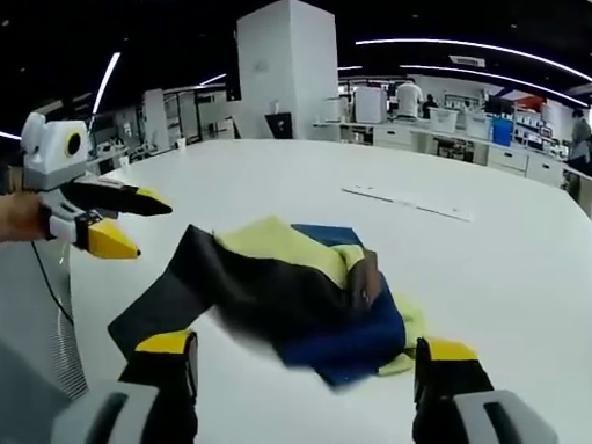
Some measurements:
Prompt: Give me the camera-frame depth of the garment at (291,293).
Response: 19.8 centimeters

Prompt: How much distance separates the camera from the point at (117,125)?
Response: 461.1 centimeters

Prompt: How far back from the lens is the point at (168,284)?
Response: 28.0 centimeters

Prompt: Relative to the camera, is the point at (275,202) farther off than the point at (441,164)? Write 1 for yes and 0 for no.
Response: 0

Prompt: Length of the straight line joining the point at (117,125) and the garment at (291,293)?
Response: 680.0 centimeters

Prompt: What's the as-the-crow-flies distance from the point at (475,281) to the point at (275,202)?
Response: 39.7 centimeters

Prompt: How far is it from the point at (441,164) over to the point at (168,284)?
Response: 90.3 centimeters

